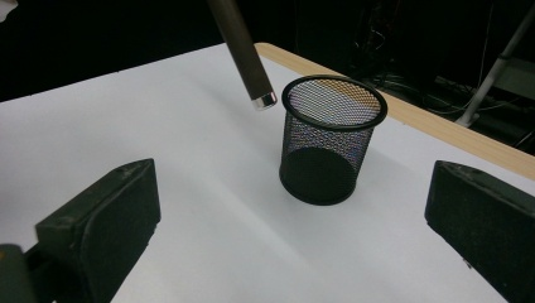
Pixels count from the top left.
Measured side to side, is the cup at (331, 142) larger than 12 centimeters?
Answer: Nope
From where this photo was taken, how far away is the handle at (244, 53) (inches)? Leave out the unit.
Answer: 7.7
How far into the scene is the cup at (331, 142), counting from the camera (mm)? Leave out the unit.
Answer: 219
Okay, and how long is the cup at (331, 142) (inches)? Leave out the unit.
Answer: 5.0
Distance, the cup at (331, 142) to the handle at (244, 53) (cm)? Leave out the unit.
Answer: 9.5
